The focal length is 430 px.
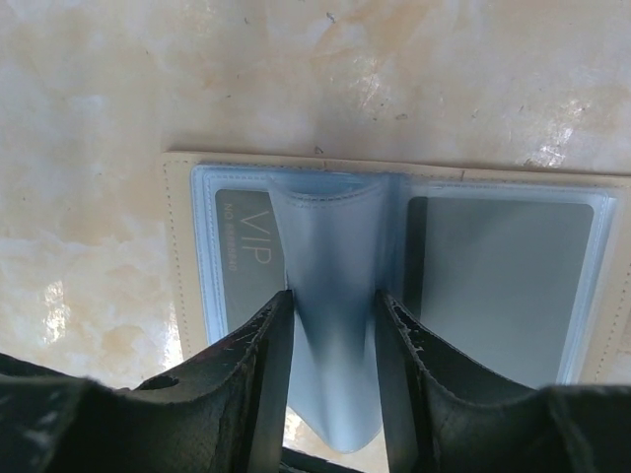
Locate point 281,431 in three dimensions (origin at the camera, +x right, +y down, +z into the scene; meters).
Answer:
(-0.009, 0.051, 0.111)

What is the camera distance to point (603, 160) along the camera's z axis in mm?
120

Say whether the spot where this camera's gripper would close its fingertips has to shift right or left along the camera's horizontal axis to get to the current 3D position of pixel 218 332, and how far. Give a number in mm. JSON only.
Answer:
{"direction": "left", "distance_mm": 46}

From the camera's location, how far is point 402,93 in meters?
0.13

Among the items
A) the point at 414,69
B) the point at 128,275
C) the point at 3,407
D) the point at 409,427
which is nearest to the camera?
the point at 3,407

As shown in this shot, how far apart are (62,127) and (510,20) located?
0.15 m

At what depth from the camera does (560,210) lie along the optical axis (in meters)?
0.12

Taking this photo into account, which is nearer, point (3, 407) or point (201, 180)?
point (3, 407)

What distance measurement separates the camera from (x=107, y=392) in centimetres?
3.6

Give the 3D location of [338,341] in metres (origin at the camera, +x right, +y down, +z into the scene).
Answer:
(0.008, 0.036, 0.147)

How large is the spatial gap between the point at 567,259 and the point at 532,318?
0.02m

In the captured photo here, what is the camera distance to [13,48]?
0.494 ft

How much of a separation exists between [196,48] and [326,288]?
8.6 centimetres

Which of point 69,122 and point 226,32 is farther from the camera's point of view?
point 69,122

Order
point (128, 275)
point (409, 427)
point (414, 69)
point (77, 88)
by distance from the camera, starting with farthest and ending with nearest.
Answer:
1. point (128, 275)
2. point (77, 88)
3. point (414, 69)
4. point (409, 427)

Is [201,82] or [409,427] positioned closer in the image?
[409,427]

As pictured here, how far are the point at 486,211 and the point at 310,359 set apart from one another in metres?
0.08

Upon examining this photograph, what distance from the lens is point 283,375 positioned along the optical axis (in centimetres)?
11.3

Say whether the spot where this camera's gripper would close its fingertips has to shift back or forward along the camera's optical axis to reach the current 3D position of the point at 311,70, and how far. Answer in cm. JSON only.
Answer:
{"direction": "back", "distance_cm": 1.8}

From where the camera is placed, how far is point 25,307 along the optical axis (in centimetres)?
19.4

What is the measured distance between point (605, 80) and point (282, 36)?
94 mm

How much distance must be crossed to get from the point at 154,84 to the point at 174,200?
1.56 inches

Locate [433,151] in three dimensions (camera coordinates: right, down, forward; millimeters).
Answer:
(37, -27, 131)

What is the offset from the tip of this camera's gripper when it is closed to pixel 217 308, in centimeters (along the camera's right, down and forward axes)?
(-4.5, 0.7, 2.2)

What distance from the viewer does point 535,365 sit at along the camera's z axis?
0.14 m

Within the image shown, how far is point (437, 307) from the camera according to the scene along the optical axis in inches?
5.68

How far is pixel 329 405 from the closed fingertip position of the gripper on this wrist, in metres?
0.04
